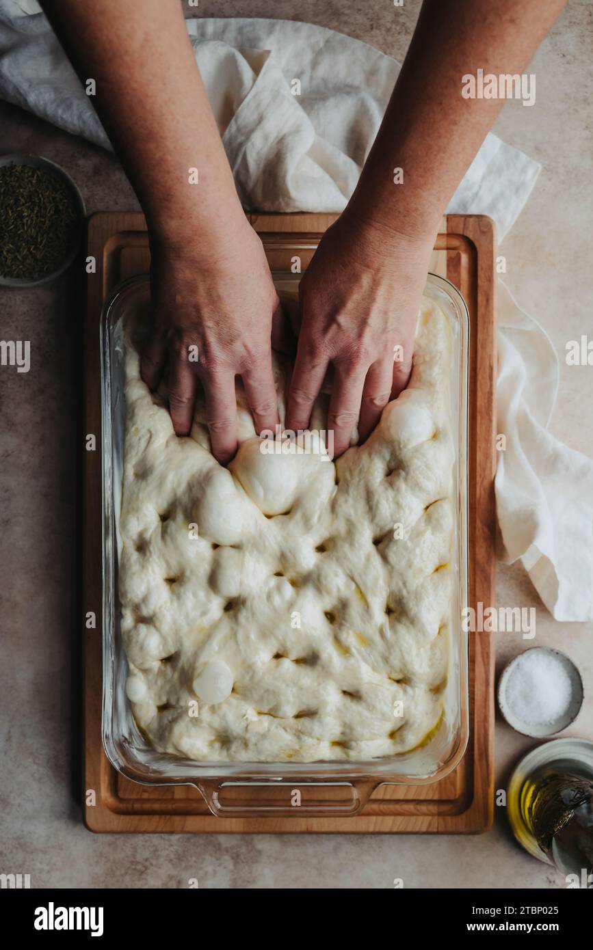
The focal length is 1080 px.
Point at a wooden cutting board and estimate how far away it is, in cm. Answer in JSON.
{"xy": [387, 801], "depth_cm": 76.0}
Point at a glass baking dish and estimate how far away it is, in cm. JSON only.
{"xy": [281, 776], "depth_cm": 69.5}
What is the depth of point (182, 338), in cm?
64.1
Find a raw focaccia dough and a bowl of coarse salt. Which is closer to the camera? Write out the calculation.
Raw focaccia dough: pixel (291, 577), depth ≈ 67.5 cm
Bowl of coarse salt: pixel (539, 691), depth ≈ 76.7 cm
Comparison: 67.5 < 76.7
Answer: raw focaccia dough
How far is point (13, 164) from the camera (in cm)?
76.6
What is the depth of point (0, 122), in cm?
78.6
